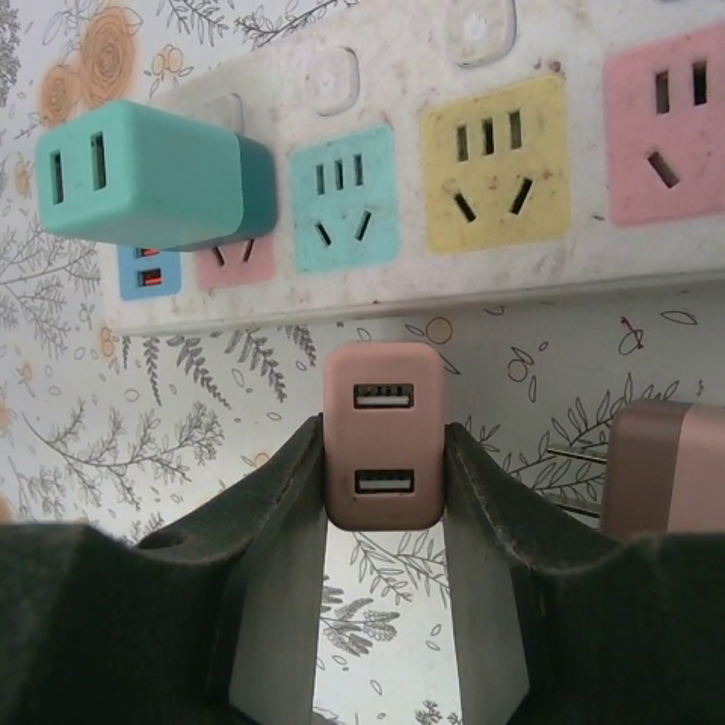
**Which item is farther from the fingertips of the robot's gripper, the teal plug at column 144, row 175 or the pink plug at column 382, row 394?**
teal plug

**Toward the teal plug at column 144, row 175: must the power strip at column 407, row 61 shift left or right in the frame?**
left

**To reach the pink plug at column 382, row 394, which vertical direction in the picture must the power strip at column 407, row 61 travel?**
down

